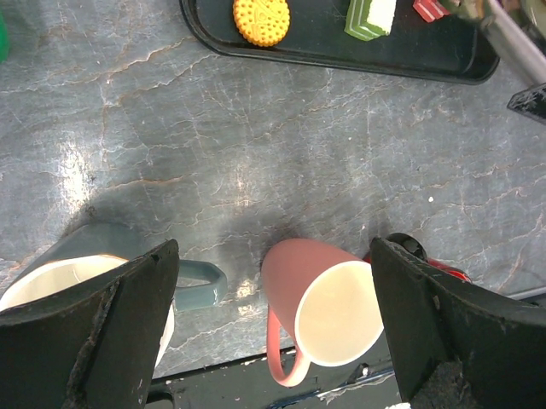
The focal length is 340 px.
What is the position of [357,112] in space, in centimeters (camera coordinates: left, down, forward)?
(-8.0, -9.4, 33.6)

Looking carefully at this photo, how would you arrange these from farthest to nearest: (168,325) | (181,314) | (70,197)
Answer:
(181,314) → (70,197) → (168,325)

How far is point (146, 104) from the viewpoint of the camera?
0.857ft

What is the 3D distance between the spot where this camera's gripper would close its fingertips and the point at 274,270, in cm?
14.0

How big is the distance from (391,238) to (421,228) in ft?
0.33

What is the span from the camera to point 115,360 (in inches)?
3.64

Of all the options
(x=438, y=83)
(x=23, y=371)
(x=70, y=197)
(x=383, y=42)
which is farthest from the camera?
(x=438, y=83)

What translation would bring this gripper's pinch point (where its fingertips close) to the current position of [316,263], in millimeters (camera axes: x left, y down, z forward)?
(-30, 23, 95)

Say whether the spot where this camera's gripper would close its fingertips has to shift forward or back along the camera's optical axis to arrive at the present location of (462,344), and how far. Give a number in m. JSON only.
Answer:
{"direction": "back", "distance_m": 0.075}

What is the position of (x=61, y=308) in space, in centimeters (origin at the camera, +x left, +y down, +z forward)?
(5.0, 2.4, 7.7)

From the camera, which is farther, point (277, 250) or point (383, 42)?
point (383, 42)

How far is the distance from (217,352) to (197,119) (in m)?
0.22

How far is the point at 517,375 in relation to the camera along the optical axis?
5.9 centimetres

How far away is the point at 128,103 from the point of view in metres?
0.26

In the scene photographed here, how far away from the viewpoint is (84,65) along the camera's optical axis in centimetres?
24.1

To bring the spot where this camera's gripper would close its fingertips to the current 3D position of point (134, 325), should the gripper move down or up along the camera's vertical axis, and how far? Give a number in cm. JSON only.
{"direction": "down", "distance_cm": 1.8}

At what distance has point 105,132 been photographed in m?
0.25

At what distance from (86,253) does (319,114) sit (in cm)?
23.3

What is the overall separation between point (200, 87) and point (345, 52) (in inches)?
5.61

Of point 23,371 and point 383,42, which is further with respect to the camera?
point 383,42

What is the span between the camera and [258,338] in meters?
0.34

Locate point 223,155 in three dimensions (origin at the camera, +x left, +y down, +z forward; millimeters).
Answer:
(47, -44, 292)

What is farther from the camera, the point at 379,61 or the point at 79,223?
the point at 379,61

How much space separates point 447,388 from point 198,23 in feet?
0.90

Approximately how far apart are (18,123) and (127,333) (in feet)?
0.70

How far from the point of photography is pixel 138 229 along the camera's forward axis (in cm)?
27.6

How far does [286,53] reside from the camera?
11.60 inches
